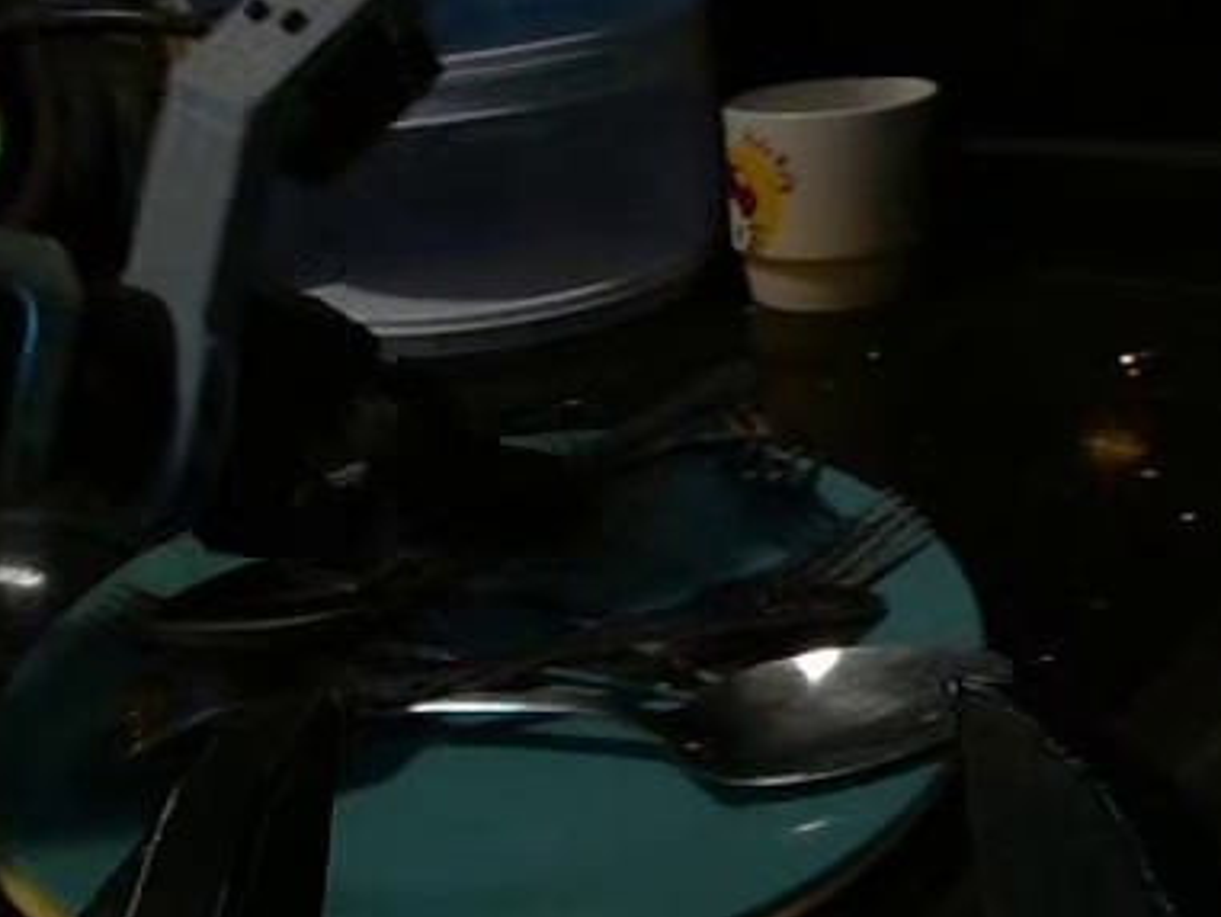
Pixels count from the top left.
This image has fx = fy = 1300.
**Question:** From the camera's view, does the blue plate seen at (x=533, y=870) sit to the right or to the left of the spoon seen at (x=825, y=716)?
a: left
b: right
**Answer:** a

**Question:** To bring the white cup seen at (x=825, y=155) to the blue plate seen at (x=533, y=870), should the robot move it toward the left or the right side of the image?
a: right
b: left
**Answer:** b

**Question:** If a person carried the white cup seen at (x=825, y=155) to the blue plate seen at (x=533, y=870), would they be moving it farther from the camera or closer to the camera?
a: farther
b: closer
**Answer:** b

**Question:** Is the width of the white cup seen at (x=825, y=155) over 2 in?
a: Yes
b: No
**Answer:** a

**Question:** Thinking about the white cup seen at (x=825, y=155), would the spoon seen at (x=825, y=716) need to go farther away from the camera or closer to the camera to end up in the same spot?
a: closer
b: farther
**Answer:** b

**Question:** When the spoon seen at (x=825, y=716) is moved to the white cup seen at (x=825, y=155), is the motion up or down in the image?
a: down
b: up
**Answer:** b

